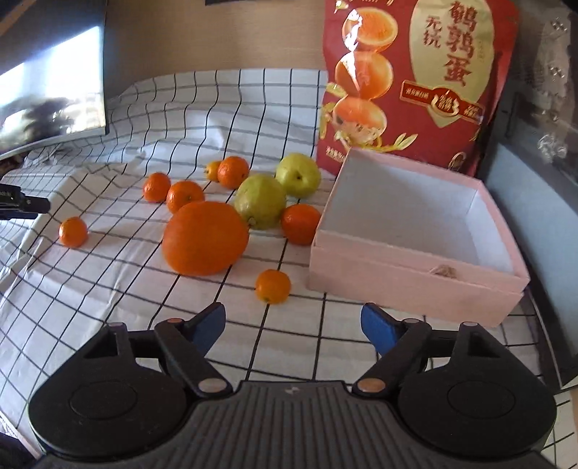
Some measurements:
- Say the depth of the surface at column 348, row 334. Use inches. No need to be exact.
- roughly 8 in
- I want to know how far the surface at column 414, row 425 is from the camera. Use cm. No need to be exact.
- roughly 4 cm
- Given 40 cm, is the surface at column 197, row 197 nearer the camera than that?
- yes
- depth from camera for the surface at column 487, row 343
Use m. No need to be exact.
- roughly 0.07 m
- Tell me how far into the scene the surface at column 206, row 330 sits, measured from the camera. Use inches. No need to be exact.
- roughly 4 in
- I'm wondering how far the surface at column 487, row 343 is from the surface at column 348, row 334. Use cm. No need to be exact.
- roughly 15 cm
